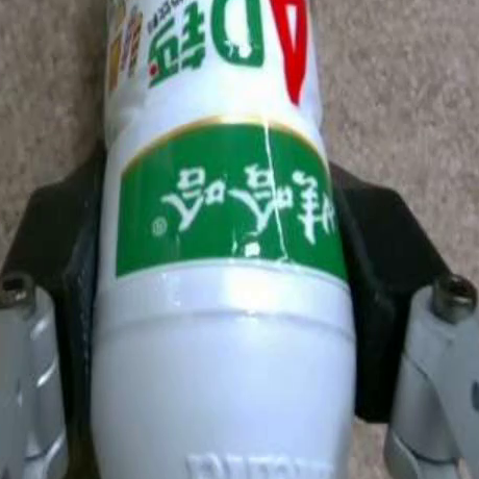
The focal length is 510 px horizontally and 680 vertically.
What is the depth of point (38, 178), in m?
0.132
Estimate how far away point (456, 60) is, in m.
0.232
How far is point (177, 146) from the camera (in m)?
0.091
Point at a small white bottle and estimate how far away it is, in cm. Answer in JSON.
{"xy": [215, 168], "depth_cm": 8.8}
